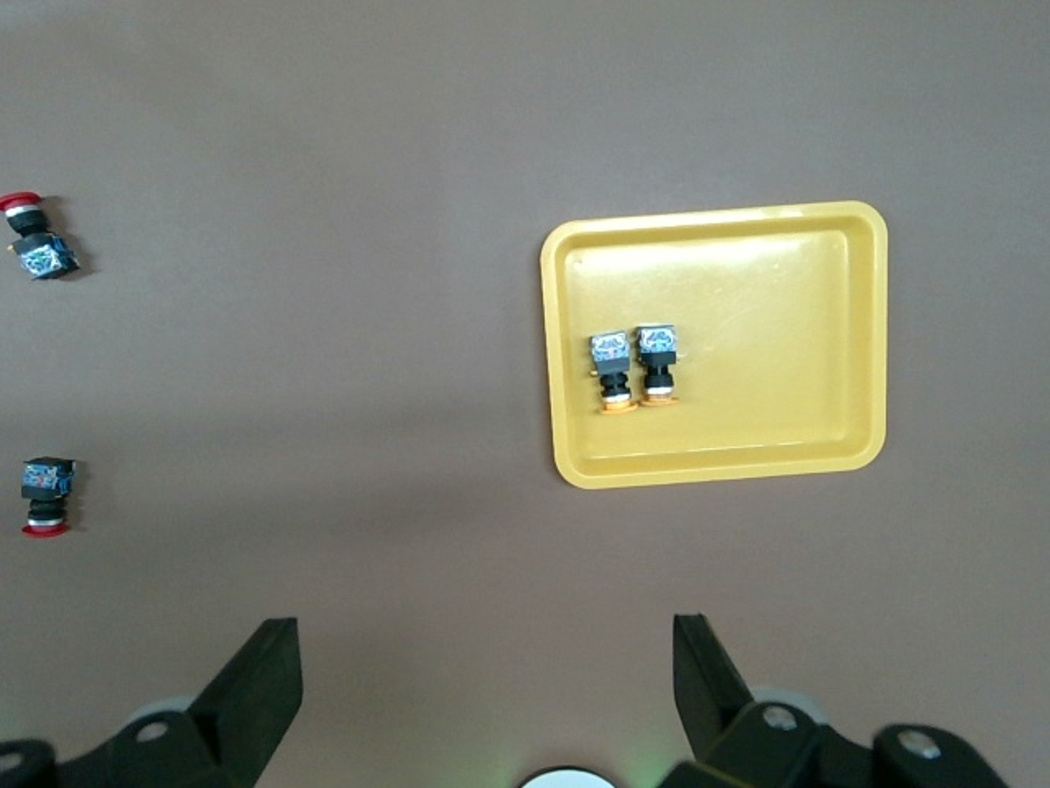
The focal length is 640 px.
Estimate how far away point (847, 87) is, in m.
0.61
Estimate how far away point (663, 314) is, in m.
0.65
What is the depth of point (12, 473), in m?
0.67
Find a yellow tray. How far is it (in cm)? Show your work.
Location: (771, 294)
Opposite edges: (548, 357), (884, 333)
Size in the image = √((884 - 548)² + (357 - 333)²) = 337 px
Actual size ≈ 33.3 cm
Depth = focal length × actual size / size in the image = 640 × 33.3 / 337 = 63.2 cm
